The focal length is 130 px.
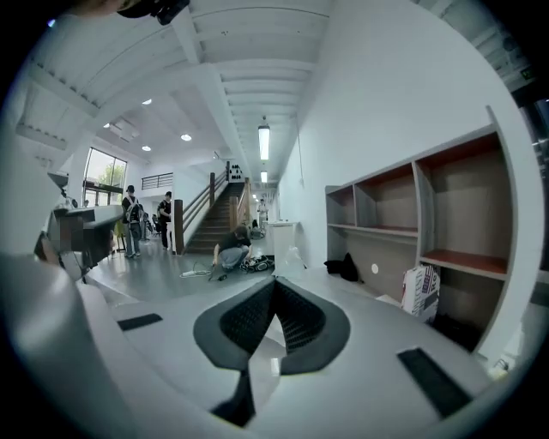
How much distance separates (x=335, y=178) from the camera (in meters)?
0.981

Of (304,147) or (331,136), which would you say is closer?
(331,136)

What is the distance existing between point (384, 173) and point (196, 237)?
4054 mm

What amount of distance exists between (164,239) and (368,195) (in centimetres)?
458.8

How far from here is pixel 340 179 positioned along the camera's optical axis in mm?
908

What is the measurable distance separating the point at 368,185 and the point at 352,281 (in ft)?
1.861

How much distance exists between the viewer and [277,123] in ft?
7.367

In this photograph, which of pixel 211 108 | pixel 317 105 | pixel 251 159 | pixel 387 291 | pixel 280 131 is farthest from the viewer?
pixel 251 159

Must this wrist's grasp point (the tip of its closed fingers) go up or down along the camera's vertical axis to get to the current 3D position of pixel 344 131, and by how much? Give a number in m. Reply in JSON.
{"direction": "up", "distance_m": 0.651}

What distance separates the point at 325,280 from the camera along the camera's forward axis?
2.400ft

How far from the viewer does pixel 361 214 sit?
0.555 meters

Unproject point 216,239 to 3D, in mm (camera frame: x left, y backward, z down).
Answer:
(1591, -3238, 668)

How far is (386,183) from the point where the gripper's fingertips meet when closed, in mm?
657

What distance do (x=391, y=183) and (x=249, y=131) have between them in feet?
9.302

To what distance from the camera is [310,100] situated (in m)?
1.244

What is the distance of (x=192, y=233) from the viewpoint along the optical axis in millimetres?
3388

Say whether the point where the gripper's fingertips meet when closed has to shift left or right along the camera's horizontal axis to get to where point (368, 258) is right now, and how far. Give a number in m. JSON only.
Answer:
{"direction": "right", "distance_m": 0.526}

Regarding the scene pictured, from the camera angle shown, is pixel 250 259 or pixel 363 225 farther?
pixel 250 259

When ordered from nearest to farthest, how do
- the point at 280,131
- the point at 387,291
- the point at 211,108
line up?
the point at 387,291 → the point at 211,108 → the point at 280,131

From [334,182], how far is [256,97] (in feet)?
5.924

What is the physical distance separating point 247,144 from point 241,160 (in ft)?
2.264

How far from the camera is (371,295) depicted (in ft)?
1.639

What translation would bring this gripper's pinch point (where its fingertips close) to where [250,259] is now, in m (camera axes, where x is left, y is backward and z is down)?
(0.451, -2.065, 0.732)

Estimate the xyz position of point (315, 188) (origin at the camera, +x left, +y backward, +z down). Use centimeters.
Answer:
(-45.1, -144.5, -30.7)

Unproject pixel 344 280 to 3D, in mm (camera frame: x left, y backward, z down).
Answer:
(-425, -700, 413)

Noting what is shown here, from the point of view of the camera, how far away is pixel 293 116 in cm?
202.0
